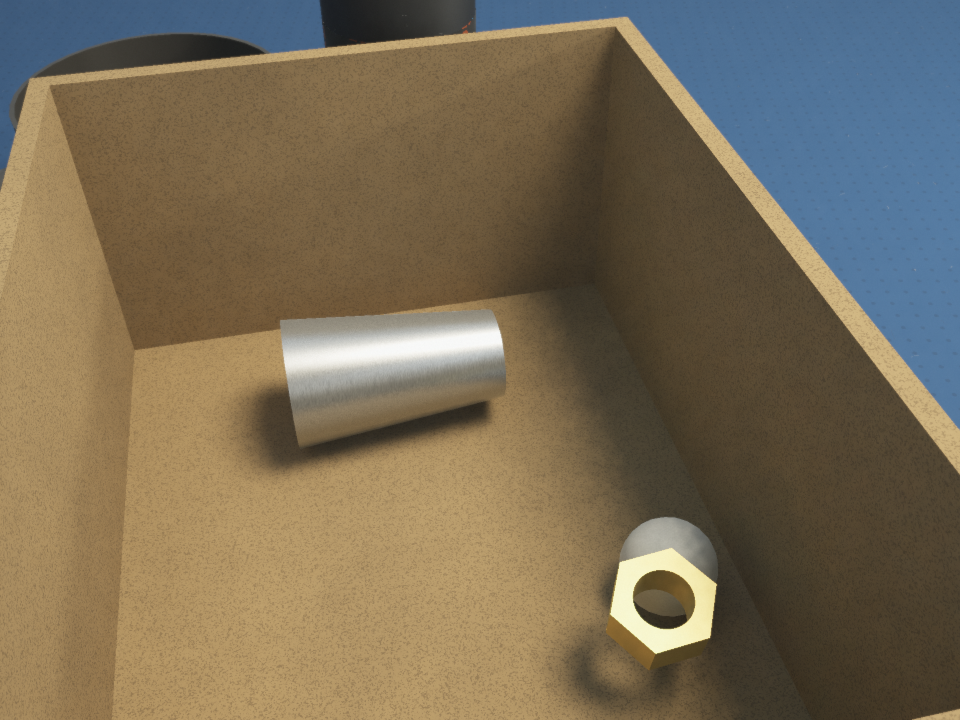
depth of the nut located at 670,581
Reply in plain English.
=> Its depth is about 40.4cm.
How far do you reckon the cup located at 388,369 is from the surface at 565,228? Reply in plain English.
=> Roughly 16.3cm.
the depth at the surface at 626,516? Reply in plain English.
=> 48.8cm.
how far between the nut located at 670,581 and the surface at 112,79
Reply in plain English.
=> Roughly 34.6cm in a straight line.
